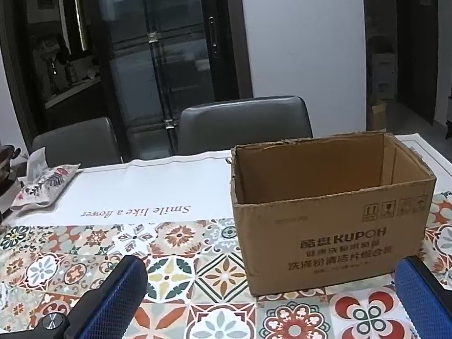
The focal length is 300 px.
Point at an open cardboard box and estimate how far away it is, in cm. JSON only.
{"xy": [330, 226], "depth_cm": 31.9}
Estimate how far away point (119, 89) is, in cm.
154.1
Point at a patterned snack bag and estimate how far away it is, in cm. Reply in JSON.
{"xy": [45, 184], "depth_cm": 61.6}
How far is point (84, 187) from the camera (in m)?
0.69
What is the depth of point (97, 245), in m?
0.48
